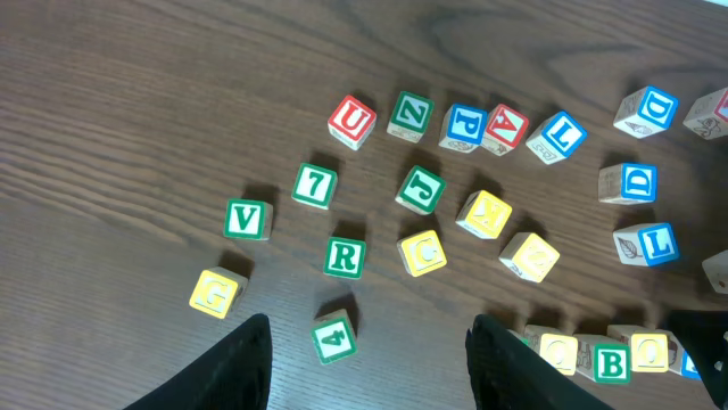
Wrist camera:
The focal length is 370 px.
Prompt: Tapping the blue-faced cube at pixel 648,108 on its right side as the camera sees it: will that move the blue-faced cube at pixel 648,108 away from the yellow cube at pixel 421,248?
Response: no

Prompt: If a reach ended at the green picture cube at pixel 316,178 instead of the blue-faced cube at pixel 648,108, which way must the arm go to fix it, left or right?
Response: right

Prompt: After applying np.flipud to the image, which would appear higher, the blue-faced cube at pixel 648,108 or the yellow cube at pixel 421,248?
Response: the yellow cube

